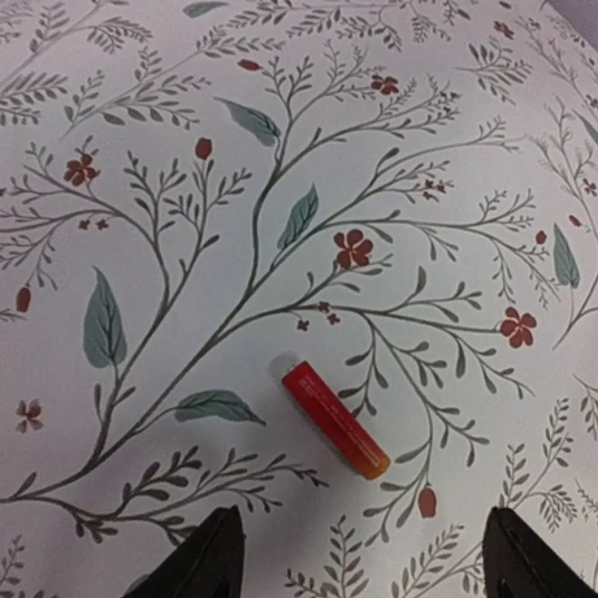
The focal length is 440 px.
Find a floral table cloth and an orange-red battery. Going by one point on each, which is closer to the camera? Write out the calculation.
Floral table cloth: at (420, 195), depth ≈ 17.8 cm
Orange-red battery: at (304, 384), depth ≈ 13.2 cm
Comparison: 13.2 < 17.8
Closer: orange-red battery
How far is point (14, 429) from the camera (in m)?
0.105
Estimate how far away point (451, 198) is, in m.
0.183
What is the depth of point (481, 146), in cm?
20.1
